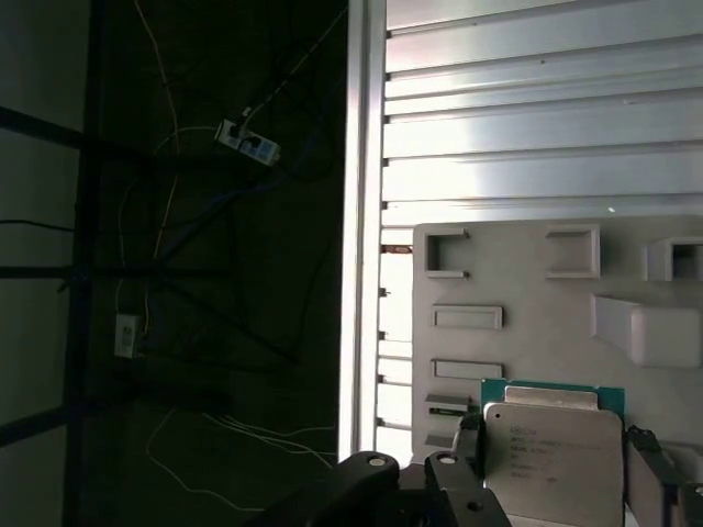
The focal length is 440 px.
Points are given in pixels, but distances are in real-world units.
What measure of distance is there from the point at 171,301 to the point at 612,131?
131.6cm

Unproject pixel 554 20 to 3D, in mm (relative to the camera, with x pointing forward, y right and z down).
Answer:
(347, 165, -203)

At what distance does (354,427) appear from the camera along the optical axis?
0.385 metres

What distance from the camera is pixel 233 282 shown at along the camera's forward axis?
1.314 metres

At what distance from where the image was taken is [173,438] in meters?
1.373

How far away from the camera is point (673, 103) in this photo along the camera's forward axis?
325mm

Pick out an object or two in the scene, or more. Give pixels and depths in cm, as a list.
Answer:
- cpu [555, 455]: 14.2 cm
- tray [527, 298]: 34.1 cm

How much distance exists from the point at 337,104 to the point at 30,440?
140.8cm

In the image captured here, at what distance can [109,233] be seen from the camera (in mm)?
1472

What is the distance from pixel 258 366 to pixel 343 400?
3.101ft

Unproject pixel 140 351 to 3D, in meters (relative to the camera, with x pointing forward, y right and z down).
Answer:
(1.413, -0.684, 0.261)

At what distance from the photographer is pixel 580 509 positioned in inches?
5.36

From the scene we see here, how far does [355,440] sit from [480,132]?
287 millimetres

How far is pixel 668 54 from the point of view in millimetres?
323

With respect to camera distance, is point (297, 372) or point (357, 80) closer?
point (357, 80)

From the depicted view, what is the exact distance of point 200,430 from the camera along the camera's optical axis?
1341 millimetres

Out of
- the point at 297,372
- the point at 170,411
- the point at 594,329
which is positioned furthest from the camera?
the point at 170,411

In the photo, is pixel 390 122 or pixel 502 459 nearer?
pixel 502 459
